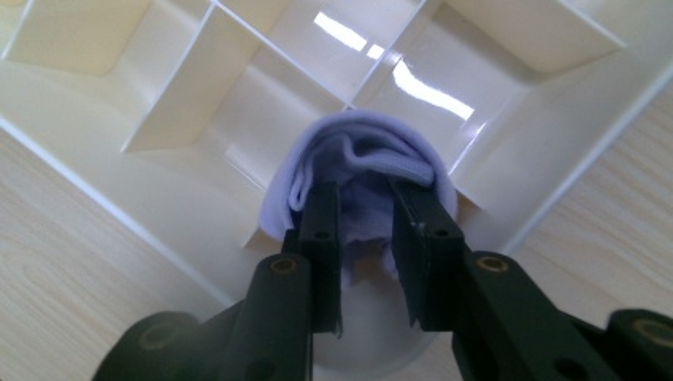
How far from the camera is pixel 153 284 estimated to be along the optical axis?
7.41 inches

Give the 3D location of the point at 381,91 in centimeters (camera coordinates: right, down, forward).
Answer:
(2.1, -4.6, 16.0)

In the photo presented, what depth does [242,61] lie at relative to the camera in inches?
6.16

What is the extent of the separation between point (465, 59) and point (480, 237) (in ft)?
0.29

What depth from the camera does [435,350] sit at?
173 mm

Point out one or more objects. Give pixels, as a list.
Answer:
- rolled pale lilac cloth (361, 170)

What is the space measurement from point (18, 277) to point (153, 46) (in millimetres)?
158

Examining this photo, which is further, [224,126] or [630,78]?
[224,126]

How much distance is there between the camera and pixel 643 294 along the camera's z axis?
0.16m

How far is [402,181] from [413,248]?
2.6 centimetres

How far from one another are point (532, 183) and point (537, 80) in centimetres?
7.6

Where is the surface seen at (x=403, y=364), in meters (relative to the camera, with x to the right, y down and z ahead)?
(0.016, 0.041, 0.081)

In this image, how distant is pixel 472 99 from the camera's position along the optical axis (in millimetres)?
155

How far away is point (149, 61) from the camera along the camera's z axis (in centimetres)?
17.0

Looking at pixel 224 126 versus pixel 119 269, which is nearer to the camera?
pixel 224 126

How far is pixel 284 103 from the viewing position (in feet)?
0.54

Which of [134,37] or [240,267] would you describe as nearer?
[240,267]

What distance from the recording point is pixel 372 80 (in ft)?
0.50
